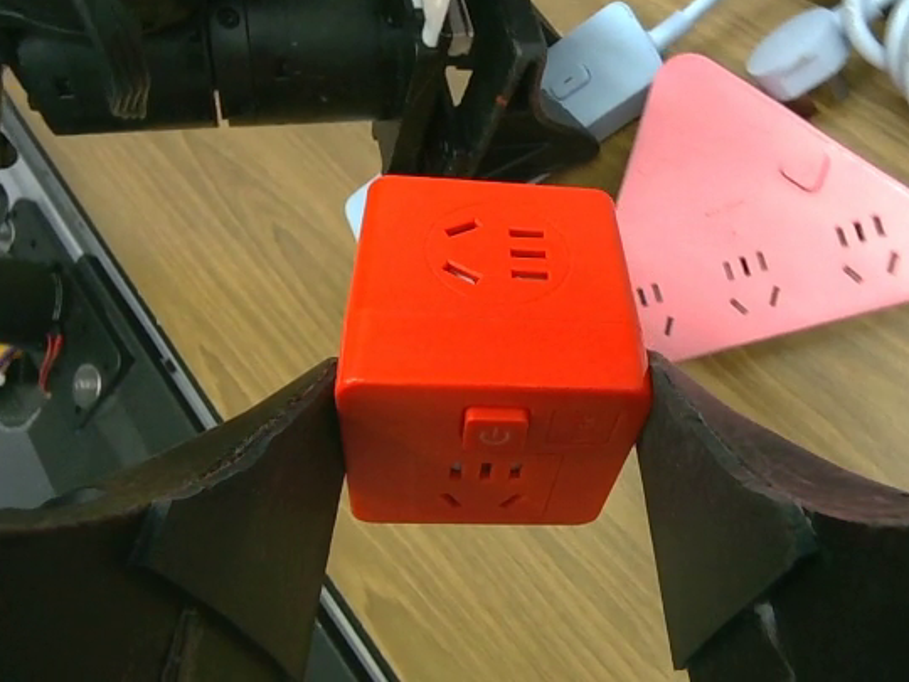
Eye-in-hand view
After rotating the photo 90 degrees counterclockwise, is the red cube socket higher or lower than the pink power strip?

lower

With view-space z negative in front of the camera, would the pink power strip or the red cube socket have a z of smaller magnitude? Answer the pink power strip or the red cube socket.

the red cube socket

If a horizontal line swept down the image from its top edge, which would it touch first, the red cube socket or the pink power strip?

the pink power strip

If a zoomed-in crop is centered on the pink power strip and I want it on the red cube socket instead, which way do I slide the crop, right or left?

left

